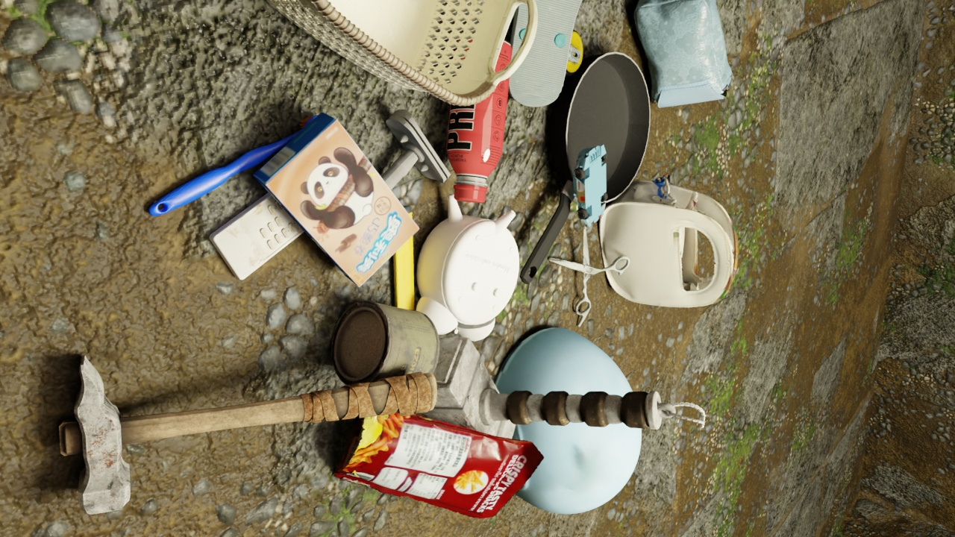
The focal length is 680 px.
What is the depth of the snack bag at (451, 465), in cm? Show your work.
Opposite edges: (352, 445), (523, 485)
Real span ≈ 19.5 cm
Span in the image = √((523 − 352)² + (485 − 445)²) = 176 px
Depth = focal length × real span ÷ span in the image = 680 × 19.5 ÷ 176 = 75.3 cm
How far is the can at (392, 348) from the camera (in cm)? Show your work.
Opposite edges: (332, 342), (439, 342)
Real span ≈ 11.3 cm
Span in the image = 439 − 332 = 107 px
Depth = focal length × real span ÷ span in the image = 680 × 11.3 ÷ 107 = 71.8 cm
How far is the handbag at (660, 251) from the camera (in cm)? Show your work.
Opposite edges: (599, 242), (736, 242)
Real span ≈ 20.4 cm
Span in the image = 736 − 599 = 137 px
Depth = focal length × real span ÷ span in the image = 680 × 20.4 ÷ 137 = 101.3 cm
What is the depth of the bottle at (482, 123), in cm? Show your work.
Opposite edges: (501, 47), (483, 202)
Real span ≈ 17.2 cm
Span in the image = √((501 − 483)² + (202 − 47)²) = 156 px
Depth = focal length × real span ÷ span in the image = 680 × 17.2 ÷ 156 = 75.0 cm
